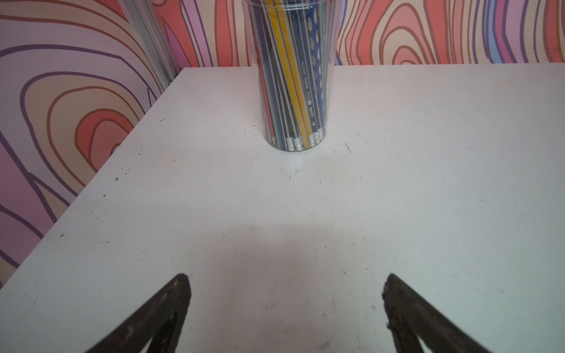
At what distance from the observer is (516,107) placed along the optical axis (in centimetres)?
26.7

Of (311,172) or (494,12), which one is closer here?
(311,172)

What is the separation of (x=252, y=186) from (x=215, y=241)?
6.3 centimetres

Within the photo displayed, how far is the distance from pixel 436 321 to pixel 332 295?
0.307 ft

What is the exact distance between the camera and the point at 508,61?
0.352 meters

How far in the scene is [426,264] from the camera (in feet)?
0.516

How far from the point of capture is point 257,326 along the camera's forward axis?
14.1 centimetres

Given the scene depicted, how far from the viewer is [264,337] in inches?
5.39

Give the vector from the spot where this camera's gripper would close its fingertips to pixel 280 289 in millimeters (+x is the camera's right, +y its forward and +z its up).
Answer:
(-1, 59, -34)

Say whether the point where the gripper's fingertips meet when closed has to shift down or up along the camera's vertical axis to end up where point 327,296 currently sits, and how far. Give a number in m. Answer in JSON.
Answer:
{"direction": "down", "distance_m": 0.036}

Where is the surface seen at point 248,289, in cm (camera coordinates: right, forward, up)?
(-2.7, 15.5, -8.5)

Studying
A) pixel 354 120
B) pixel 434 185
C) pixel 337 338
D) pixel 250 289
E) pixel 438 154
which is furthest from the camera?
pixel 354 120

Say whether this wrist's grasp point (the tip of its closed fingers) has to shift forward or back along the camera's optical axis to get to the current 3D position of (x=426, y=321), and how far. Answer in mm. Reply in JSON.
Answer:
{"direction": "back", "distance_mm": 28}

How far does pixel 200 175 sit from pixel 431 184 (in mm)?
247

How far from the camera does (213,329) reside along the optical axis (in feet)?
0.464

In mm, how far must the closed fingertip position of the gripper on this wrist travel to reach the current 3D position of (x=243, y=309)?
75

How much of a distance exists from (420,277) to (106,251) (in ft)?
0.882

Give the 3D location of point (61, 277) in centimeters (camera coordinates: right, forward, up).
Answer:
(-19.0, 17.0, -8.4)

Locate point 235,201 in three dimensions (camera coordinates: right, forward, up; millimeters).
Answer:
(-48, 204, -27)

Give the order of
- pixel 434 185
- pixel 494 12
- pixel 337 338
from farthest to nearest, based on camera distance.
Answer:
pixel 494 12, pixel 434 185, pixel 337 338

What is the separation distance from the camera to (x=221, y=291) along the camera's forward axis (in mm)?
156

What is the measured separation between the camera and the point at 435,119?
26.2 centimetres

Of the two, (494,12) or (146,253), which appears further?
(494,12)

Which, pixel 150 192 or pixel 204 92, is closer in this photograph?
pixel 150 192

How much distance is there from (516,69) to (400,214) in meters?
0.365

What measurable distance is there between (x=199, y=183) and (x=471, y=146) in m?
0.314

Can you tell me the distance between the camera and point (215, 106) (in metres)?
0.310
